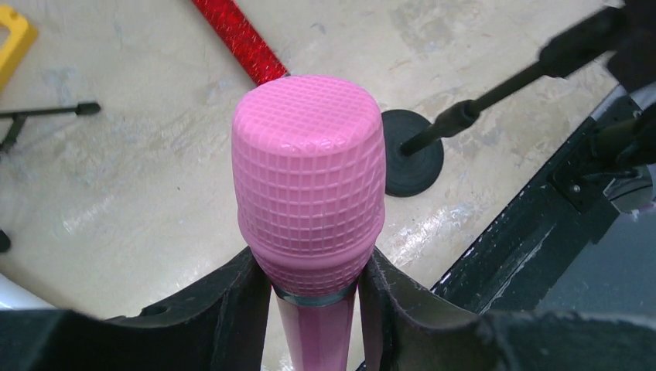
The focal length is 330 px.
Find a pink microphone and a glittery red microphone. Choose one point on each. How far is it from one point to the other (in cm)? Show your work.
Pink microphone: at (308, 142), depth ~ 7.1 cm
Glittery red microphone: at (224, 15), depth ~ 36.2 cm
Gap across the image ~ 21.3 cm
Depth gap = 36.2 - 7.1 = 29.1 cm
Total distance = sqrt(gap across the image**2 + depth gap**2) = sqrt(21.3**2 + 29.1**2) = 36.1 cm
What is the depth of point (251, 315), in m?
0.095
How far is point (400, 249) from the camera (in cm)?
40.1
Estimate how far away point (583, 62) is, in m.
0.182
